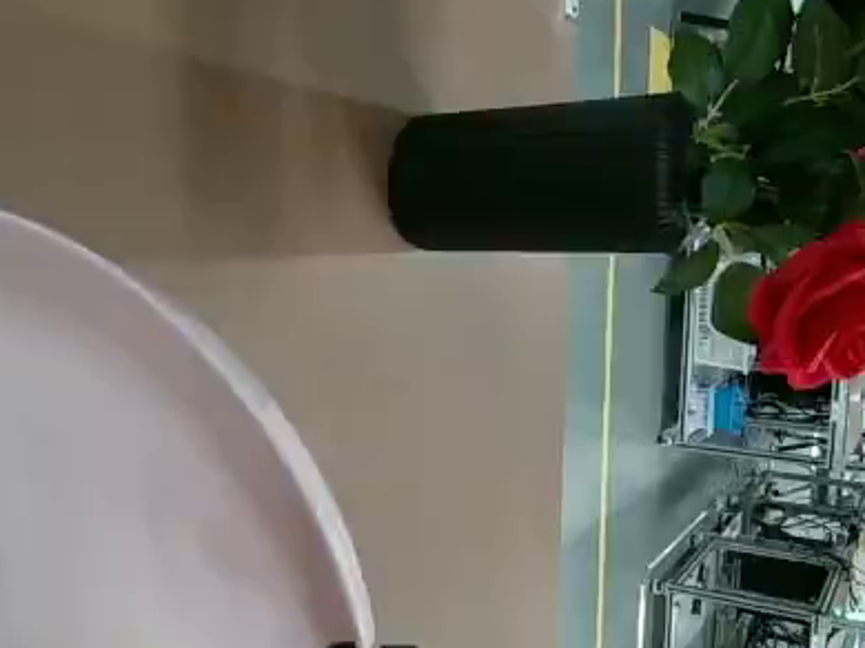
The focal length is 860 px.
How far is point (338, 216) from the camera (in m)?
0.537
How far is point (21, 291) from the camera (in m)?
0.155
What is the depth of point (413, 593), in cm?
65.0
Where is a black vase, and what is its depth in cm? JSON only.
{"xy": [579, 176], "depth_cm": 50.9}
